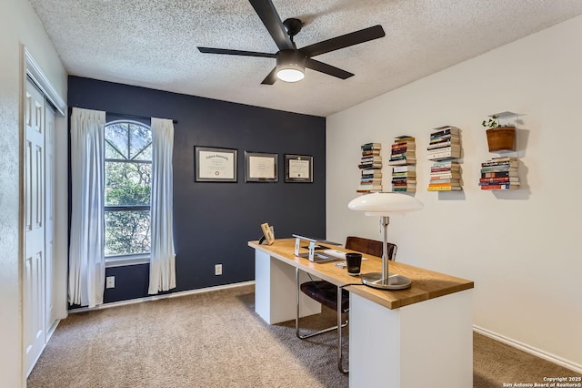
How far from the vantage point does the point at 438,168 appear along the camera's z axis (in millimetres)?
2836

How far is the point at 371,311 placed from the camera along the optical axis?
149 centimetres

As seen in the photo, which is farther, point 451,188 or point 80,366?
point 451,188

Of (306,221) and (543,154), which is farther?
(306,221)

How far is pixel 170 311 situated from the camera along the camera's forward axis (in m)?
3.03

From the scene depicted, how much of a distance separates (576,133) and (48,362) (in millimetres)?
4082

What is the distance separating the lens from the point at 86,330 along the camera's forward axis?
2633mm

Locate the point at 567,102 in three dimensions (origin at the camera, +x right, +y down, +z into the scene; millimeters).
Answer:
(1942, -641, 2051)

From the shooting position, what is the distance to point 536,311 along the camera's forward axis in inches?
86.7

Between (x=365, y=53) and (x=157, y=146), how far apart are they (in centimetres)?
239

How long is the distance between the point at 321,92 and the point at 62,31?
2468 mm

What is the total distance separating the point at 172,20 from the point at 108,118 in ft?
5.56

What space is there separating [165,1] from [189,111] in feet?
5.90

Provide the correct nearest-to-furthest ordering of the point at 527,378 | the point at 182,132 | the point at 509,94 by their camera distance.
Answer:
1. the point at 527,378
2. the point at 509,94
3. the point at 182,132

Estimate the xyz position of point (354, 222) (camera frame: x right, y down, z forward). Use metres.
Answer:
(0.87, 0.39, 4.02)

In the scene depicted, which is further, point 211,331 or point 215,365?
point 211,331

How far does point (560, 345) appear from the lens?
2.08 meters

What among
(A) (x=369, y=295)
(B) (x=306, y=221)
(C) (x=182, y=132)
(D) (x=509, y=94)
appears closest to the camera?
(A) (x=369, y=295)

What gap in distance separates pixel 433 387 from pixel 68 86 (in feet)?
13.0

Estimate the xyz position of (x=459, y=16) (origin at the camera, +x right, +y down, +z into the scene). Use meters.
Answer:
(1.17, -1.22, 2.03)

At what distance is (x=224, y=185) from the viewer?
12.5 ft

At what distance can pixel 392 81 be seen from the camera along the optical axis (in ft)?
10.4

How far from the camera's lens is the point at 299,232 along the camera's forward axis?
4.36 metres
